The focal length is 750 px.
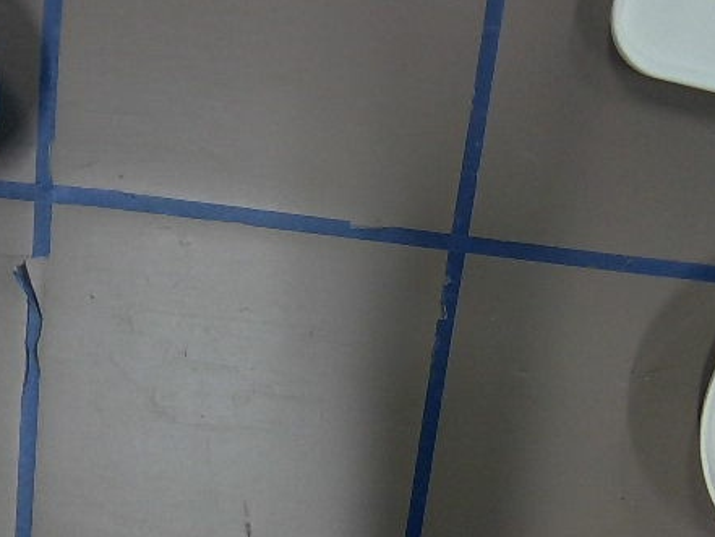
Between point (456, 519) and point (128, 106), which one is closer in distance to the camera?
point (128, 106)

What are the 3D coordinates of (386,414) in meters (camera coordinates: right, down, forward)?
(0.018, 0.089, 0.453)

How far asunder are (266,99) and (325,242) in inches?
3.41

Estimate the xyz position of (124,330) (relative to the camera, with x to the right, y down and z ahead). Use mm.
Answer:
(-138, 36, 441)

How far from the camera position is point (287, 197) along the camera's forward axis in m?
0.435

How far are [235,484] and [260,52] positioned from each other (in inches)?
10.05

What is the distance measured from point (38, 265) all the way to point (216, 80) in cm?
14.9

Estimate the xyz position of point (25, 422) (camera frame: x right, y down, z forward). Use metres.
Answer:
(-0.201, 0.093, 0.447)

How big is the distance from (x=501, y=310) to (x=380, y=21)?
0.179 m

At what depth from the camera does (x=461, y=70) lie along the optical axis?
42.9 centimetres

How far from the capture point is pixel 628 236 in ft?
1.455

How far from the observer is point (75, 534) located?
457 mm

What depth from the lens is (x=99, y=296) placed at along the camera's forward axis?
0.439 m

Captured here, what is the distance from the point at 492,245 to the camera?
442 mm

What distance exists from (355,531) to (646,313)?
0.221 meters

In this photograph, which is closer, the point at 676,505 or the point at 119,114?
the point at 119,114

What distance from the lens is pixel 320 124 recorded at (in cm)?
43.0

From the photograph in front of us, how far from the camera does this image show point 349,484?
1.504 ft

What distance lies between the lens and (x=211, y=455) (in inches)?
17.84

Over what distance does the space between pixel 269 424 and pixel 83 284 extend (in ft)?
0.450
